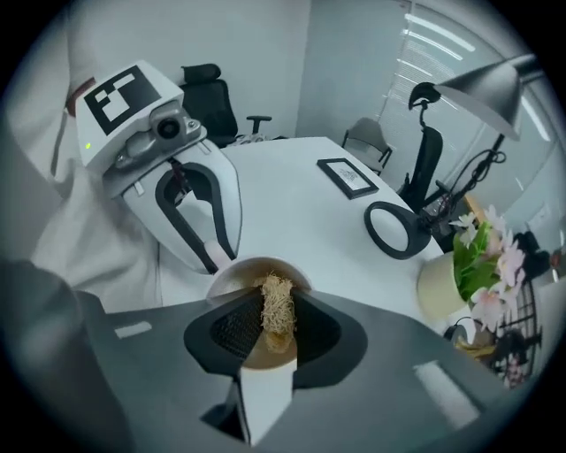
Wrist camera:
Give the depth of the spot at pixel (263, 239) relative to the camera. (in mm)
about 212mm

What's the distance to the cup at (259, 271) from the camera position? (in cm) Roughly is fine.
about 10cm

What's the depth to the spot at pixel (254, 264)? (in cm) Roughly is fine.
about 9cm

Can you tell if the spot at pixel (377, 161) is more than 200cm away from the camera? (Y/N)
N

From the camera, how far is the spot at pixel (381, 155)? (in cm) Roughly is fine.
about 122cm

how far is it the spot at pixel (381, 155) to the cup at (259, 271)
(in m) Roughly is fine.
about 1.80m

